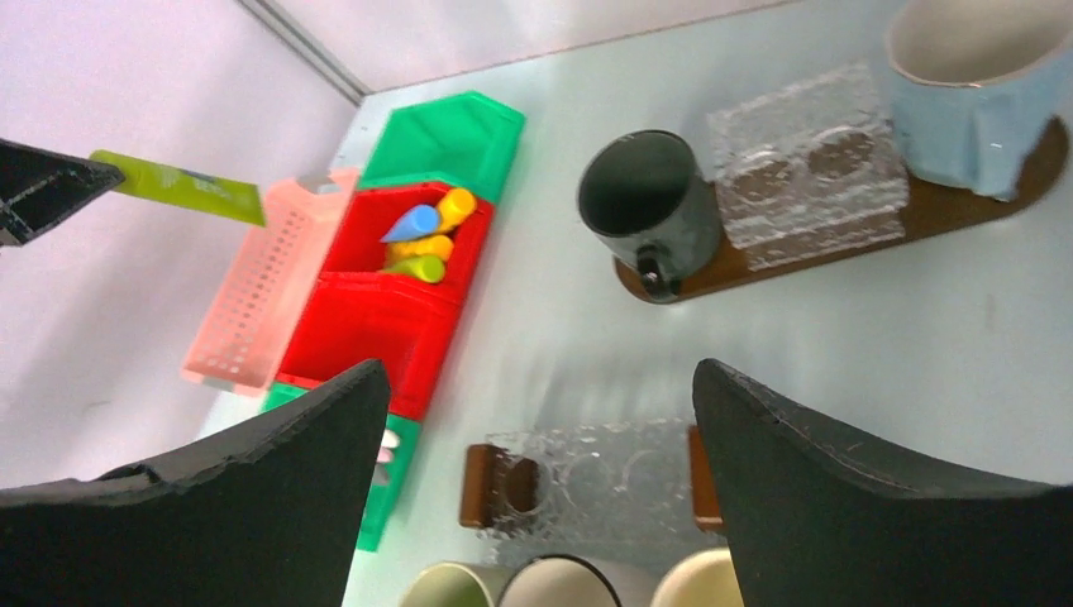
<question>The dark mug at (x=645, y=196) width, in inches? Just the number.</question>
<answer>3.1</answer>
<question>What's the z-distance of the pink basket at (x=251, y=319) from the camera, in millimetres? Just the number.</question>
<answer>759</answer>
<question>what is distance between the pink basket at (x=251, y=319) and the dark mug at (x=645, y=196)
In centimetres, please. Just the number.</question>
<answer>59.4</answer>
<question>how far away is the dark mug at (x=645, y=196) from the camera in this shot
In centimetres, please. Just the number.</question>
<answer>44.3</answer>
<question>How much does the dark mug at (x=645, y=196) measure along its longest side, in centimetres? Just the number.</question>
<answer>11.8</answer>
